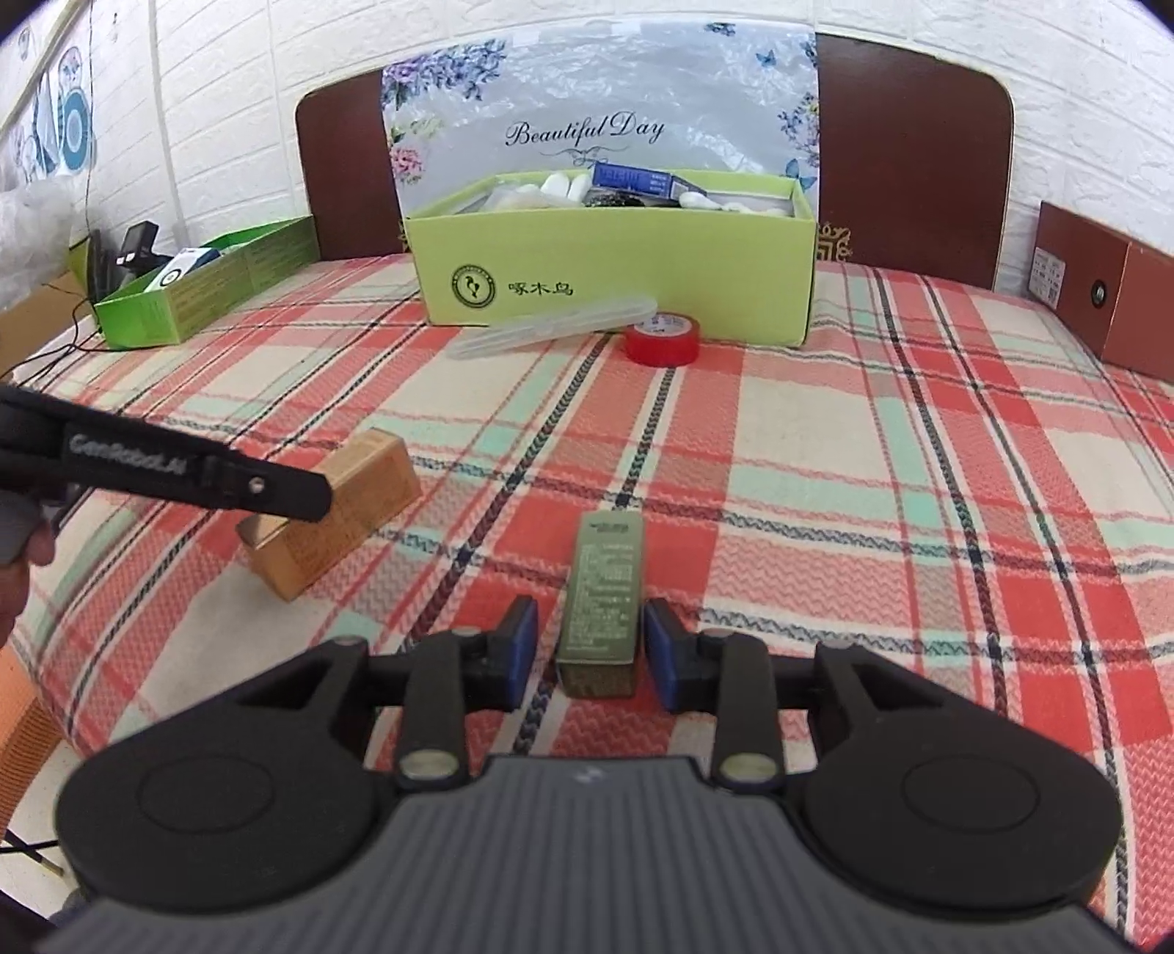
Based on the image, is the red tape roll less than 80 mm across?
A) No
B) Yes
B) Yes
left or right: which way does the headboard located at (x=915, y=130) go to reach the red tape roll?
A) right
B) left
B) left
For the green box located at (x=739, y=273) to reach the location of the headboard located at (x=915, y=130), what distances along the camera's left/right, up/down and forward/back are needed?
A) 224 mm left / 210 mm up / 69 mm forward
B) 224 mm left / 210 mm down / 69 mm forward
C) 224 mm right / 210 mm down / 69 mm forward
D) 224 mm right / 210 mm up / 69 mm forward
D) 224 mm right / 210 mm up / 69 mm forward
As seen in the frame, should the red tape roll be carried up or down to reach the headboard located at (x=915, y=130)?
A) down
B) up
B) up
